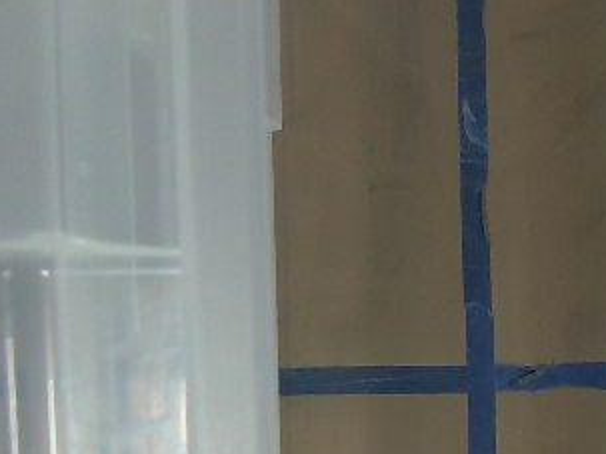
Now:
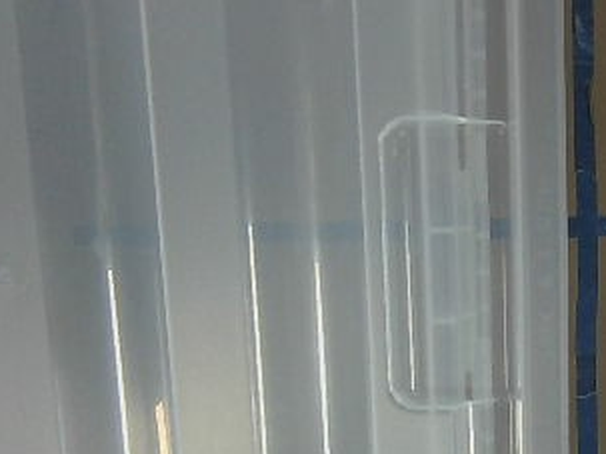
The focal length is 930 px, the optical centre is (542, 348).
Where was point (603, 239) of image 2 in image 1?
[502, 395]
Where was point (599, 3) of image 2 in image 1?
[493, 83]
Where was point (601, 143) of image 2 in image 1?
[498, 267]
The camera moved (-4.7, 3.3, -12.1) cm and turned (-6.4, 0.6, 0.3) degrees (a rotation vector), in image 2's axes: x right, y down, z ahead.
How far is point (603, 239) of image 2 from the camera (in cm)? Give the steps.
In image 1: (502, 395)
Lens distortion: small
With the camera's turn undone = (502, 395) rotated by (6.4, -0.6, -0.3) degrees = (492, 291)
Parallax in x = 492 - 603 = -111 px
Pixels from centre = 492 - 542 = -50 px
Depth = (focal length × move right - pixels from centre × move ahead) / parallax = (930 × (-4.7) - (-50) × (-12.1)) / (-111) = (-4371 - 605) / (-111) = -4976 / (-111) = 44.8 cm
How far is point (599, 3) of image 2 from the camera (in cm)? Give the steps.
In image 1: (493, 83)
Lens distortion: small
With the camera's turn undone = (493, 83) rotated by (6.4, -0.6, -0.3) degrees = (479, -33)
Parallax in x = 479 - 599 = -120 px
Pixels from centre = 479 - 542 = -63 px
Depth = (focal length × move right - pixels from centre × move ahead) / parallax = (930 × (-4.7) - (-63) × (-12.1)) / (-120) = (-4371 - 762.3) / (-120) = -5133.3 / (-120) = 42.8 cm
